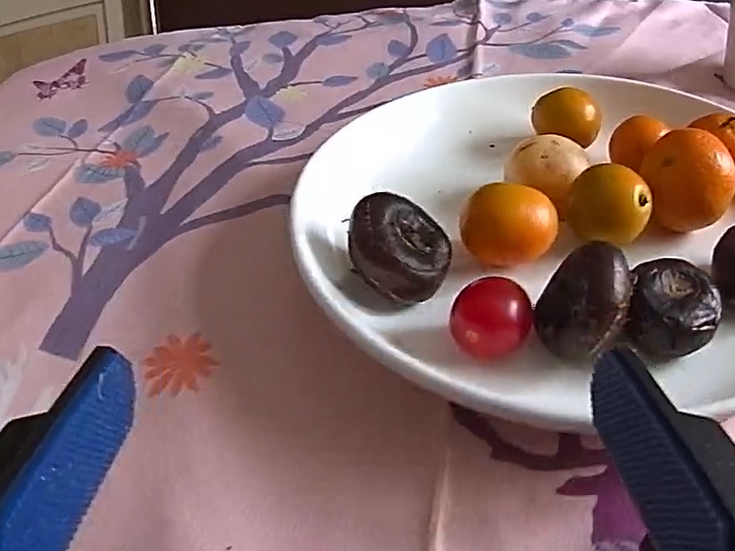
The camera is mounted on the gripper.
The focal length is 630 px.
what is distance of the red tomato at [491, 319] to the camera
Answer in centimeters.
20.3
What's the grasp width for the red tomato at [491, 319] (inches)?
1.2
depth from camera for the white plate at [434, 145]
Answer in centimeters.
33.9
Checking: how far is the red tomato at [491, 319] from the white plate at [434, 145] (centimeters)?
15.2
